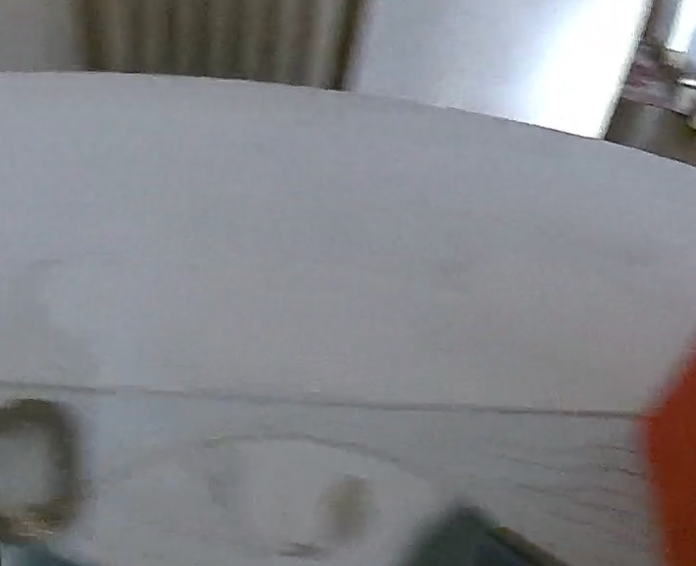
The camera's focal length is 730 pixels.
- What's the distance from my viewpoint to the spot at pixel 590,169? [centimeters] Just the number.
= 52.1
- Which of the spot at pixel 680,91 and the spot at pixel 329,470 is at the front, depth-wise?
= spot at pixel 329,470
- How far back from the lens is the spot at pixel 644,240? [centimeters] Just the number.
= 46.9
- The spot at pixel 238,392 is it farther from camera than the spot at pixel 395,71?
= nope
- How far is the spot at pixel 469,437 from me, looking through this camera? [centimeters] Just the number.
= 32.4
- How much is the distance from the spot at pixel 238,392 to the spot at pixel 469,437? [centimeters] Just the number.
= 10.6
